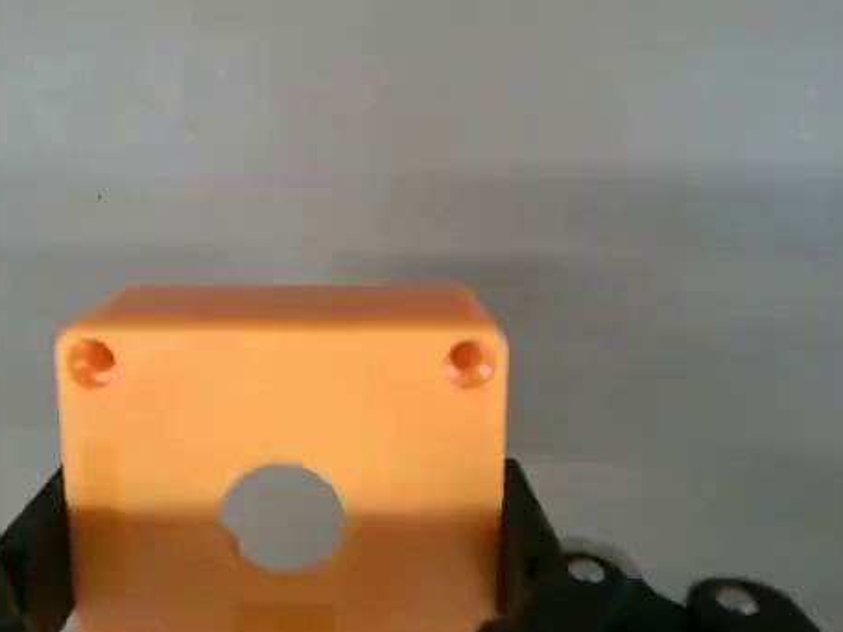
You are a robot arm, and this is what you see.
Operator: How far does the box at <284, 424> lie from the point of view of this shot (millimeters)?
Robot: 120
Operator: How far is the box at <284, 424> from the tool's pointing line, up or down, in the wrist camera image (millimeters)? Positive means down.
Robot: -24
